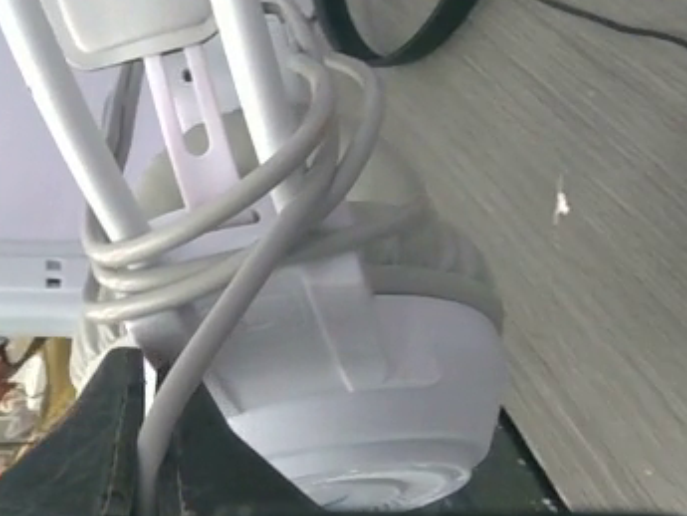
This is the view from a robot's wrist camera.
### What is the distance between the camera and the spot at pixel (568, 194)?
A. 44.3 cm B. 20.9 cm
A.

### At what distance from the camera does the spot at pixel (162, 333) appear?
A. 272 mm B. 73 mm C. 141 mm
C.

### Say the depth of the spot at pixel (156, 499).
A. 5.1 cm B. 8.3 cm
B.

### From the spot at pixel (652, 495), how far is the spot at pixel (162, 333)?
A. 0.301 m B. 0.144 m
A.

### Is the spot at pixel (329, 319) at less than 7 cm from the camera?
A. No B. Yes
A.

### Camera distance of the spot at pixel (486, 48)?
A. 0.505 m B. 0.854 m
A.

